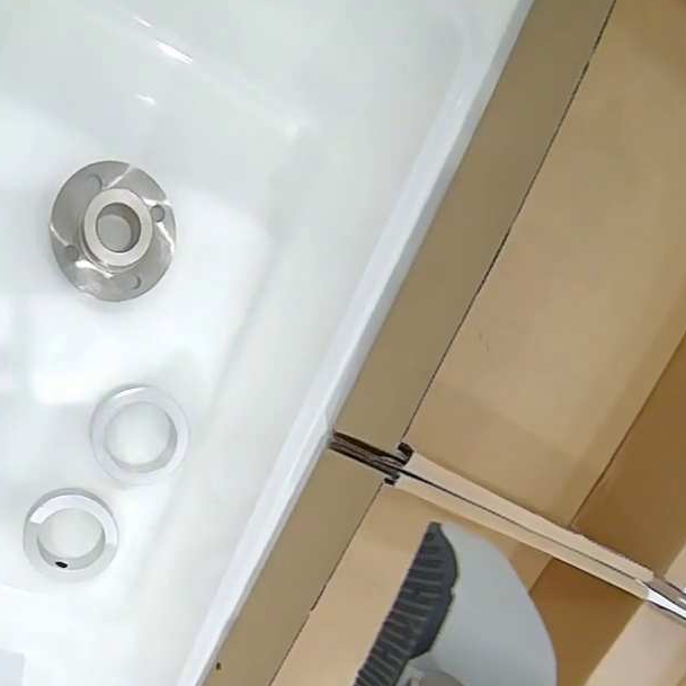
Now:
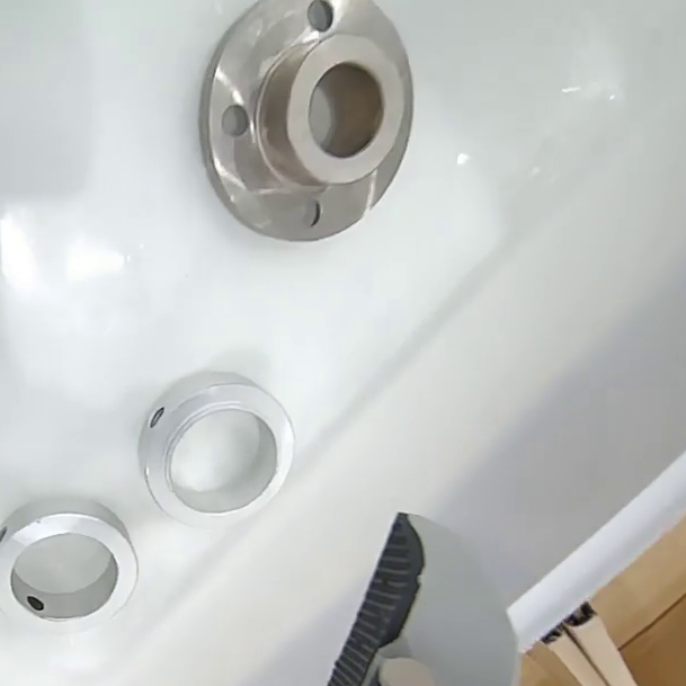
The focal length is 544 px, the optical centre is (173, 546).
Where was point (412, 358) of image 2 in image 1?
[249, 335]
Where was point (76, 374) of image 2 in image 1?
[39, 412]
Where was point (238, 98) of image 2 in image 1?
[65, 242]
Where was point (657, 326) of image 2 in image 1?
[425, 249]
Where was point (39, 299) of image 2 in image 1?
[6, 377]
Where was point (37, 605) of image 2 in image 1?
[63, 567]
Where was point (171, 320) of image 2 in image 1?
[82, 364]
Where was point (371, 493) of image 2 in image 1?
[268, 431]
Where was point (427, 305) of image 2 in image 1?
[242, 300]
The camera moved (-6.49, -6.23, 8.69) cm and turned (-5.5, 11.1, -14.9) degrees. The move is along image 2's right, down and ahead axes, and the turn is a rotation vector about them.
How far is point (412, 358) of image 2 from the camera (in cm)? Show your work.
Match in image 1: (249, 335)
Lens distortion: small
With the camera's turn undone = (249, 335) rotated by (5.5, -11.1, 14.9) degrees = (205, 291)
Shift in x = 205 - 412 = -207 px
Pixels from centre = 205 - 173 = 32 px
Depth = (focal length * move right - pixels from centre * move ahead) / shift = (544 * (-6.49) - 32 * 8.69) / (-207) = (-3530.56 - 278.08) / (-207) = -3808.64 / (-207) = 18.4 cm
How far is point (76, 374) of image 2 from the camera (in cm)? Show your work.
Match in image 1: (39, 412)
Lens distortion: small
With the camera's turn undone = (39, 412) rotated by (5.5, -11.1, 14.9) degrees = (-34, 297)
Shift in x = -34 - 76 = -110 px
Pixels from centre = -34 - 173 = -207 px
Depth = (focal length * move right - pixels from centre * move ahead) / shift = (544 * (-6.49) - (-207) * 8.69) / (-110) = (-3530.56 - (-1798.83)) / (-110) = -1731.73 / (-110) = 15.7 cm
